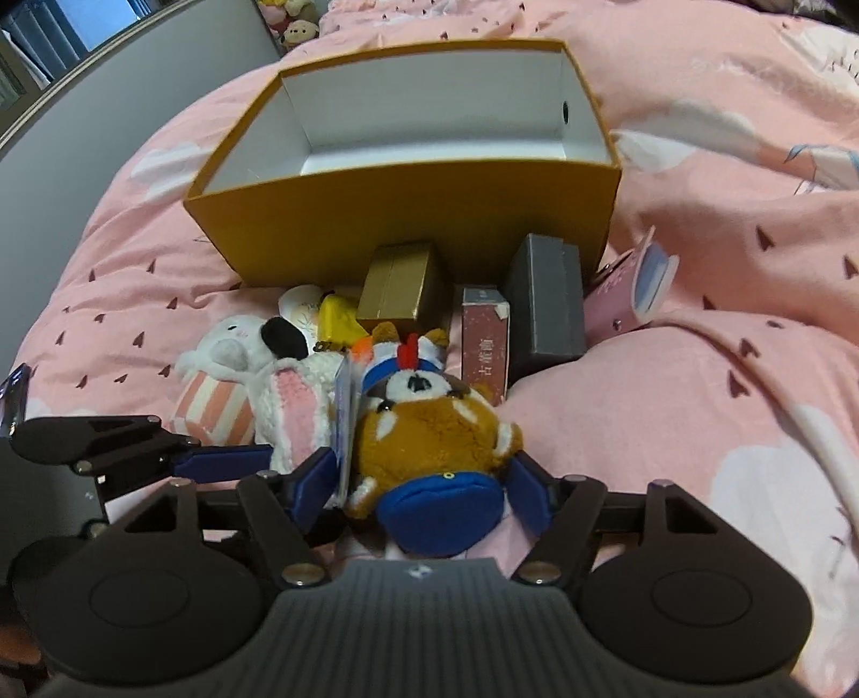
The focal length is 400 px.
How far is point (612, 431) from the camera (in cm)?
14.3
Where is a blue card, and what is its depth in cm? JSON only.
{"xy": [344, 408], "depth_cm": 13.8}
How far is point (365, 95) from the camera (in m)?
0.354
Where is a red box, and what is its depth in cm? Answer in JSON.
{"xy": [483, 338], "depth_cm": 20.5}
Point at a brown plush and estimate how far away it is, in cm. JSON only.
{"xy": [430, 429], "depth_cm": 14.1}
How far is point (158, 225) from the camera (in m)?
0.322
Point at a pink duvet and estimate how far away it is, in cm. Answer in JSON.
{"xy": [698, 429], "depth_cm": 12.9}
